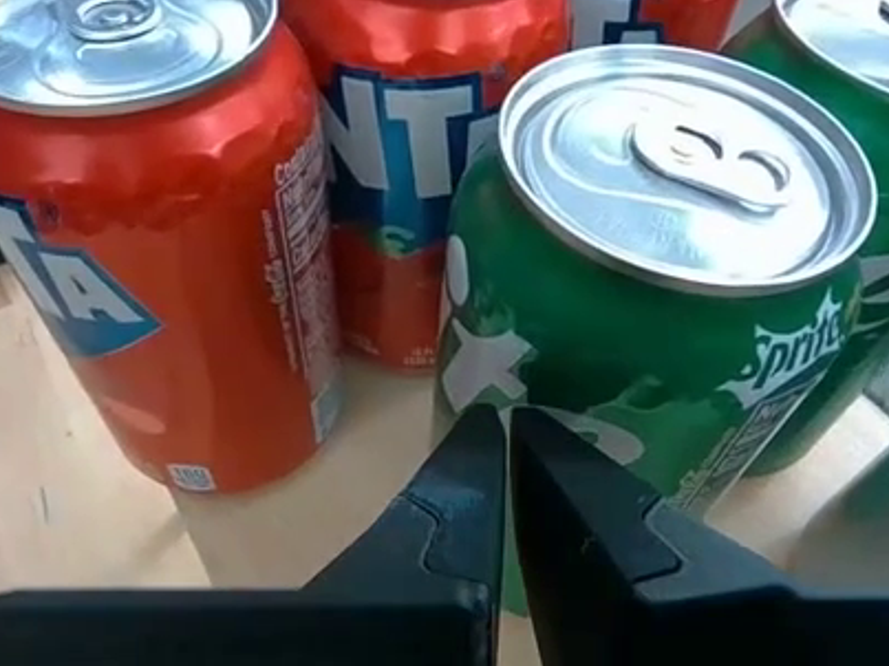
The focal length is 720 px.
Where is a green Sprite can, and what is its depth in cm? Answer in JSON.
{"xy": [665, 208], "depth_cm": 9.6}
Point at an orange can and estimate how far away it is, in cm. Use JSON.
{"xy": [131, 102], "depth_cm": 10.6}
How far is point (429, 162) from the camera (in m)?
0.152
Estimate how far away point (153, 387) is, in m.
0.146
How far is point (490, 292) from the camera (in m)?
0.105
